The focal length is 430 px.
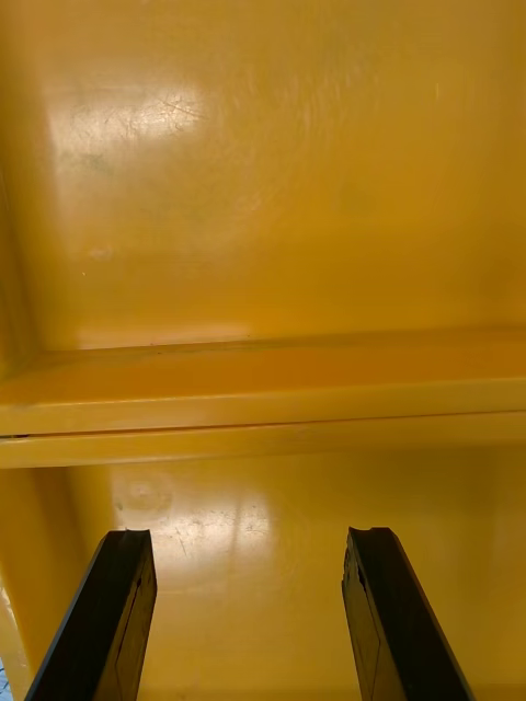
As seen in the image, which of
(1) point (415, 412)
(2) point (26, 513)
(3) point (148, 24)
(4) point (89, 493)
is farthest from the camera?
(4) point (89, 493)

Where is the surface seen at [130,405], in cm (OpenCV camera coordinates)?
(-5.3, 2.9, 18.7)

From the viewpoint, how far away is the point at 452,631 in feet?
0.96

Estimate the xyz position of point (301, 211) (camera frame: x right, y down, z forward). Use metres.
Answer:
(0.026, -0.066, 0.224)

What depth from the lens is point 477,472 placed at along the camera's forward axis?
25.9 cm

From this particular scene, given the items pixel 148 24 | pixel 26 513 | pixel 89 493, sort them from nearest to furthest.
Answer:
1. pixel 148 24
2. pixel 26 513
3. pixel 89 493

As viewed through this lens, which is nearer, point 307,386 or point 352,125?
point 307,386

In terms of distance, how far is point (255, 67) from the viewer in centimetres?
20.7

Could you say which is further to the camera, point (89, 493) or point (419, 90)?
point (89, 493)

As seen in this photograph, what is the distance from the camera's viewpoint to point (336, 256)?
0.23m

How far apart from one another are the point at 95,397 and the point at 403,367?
139mm

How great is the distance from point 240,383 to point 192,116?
5.31 inches

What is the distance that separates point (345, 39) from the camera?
0.662 feet

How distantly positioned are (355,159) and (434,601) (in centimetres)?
28.5

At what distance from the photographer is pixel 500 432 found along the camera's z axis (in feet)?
0.60

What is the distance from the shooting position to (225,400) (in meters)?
0.18

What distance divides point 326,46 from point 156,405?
0.19 m

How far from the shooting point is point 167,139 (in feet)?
0.71

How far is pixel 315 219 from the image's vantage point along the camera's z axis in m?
0.22

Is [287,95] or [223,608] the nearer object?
[287,95]

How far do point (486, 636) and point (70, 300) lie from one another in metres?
0.35

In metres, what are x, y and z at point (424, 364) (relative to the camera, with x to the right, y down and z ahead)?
(0.079, 0.011, 0.197)

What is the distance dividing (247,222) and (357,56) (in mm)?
94
